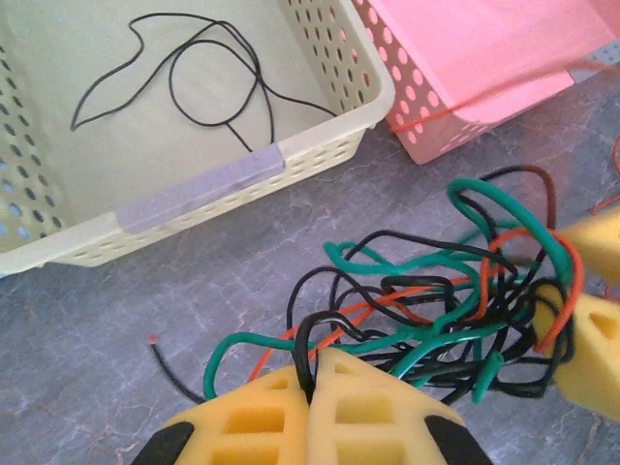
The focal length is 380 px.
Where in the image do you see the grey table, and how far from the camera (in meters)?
(97,329), 0.240 meters

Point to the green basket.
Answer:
(329, 145)

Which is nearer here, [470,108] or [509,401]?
[470,108]

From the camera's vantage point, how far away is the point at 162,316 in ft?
0.79

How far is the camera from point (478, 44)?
0.932ft

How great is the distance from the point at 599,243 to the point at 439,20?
0.838 ft

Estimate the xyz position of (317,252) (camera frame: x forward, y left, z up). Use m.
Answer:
(0.252, -0.008, -0.012)

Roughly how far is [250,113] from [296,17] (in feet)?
0.24

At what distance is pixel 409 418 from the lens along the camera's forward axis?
6.0cm

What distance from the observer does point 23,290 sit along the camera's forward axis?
0.24 metres

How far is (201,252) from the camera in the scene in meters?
0.25

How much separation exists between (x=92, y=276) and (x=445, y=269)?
23.0 cm

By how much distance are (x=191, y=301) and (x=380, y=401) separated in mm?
197

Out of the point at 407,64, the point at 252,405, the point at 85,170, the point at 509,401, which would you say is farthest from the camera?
the point at 85,170

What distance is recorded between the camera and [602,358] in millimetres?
85

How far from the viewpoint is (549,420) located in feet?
0.76

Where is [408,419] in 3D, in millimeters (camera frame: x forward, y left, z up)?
(60, -16, -30)

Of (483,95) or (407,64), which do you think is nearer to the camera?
(407,64)

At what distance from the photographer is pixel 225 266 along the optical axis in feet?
0.82
